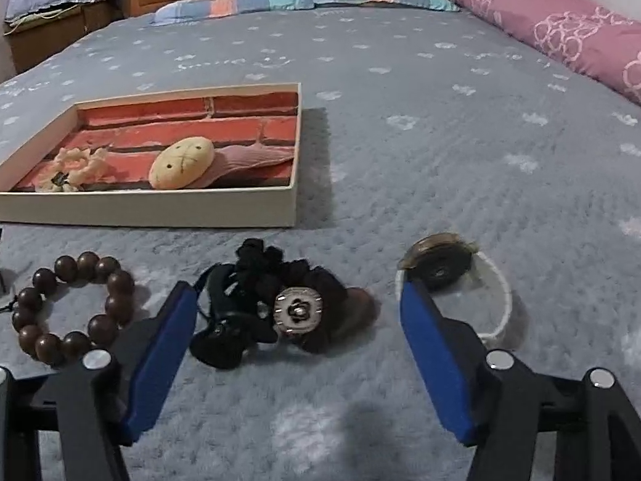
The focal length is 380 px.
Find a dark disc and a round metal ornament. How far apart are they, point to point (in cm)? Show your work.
Dark disc: pixel (441, 260), depth ≈ 20.3 cm
Round metal ornament: pixel (289, 304), depth ≈ 17.5 cm
Difference across the image ≈ 8.7 cm
Depth difference = 20.3 − 17.5 = 2.8 cm
Distance = √(difference across the image² + depth difference²) = √(8.7² + 2.8²) = 9.1 cm
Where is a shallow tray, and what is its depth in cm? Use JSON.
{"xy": [135, 208], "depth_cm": 27.5}
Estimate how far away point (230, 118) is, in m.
0.46
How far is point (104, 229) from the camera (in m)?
0.29
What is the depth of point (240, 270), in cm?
18.9
